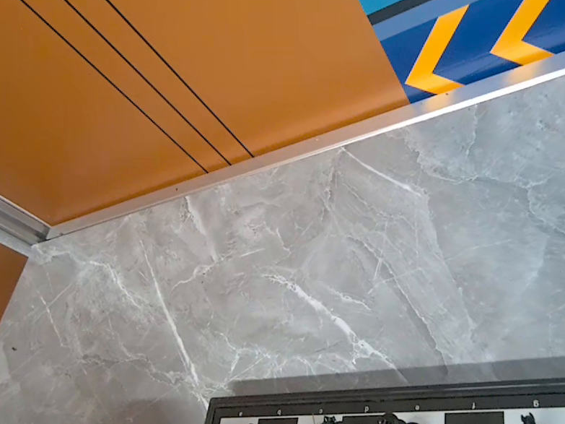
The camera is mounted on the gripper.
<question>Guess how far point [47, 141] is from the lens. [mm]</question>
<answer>~663 mm</answer>
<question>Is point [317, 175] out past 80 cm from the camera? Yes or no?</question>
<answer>No</answer>
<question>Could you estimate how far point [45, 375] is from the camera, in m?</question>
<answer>~0.58 m</answer>
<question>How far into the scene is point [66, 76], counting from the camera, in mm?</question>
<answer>~567 mm</answer>
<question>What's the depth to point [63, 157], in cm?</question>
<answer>~68 cm</answer>
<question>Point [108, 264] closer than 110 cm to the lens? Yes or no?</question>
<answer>Yes</answer>
